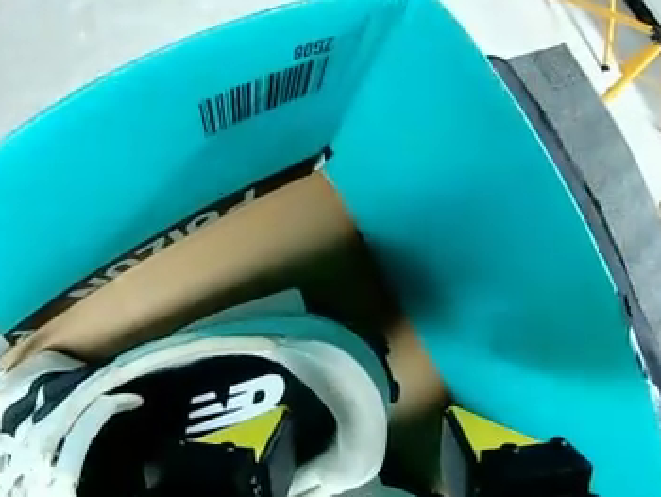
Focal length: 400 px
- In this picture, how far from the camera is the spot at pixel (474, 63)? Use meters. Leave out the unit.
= 0.091
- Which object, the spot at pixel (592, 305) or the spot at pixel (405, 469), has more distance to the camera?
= spot at pixel (405, 469)
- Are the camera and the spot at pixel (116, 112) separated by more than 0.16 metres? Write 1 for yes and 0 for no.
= 0
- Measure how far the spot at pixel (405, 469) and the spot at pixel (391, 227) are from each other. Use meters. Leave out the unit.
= 0.148
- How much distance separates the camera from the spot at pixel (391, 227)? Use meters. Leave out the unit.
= 0.187
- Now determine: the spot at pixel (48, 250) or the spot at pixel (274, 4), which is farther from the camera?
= spot at pixel (274, 4)
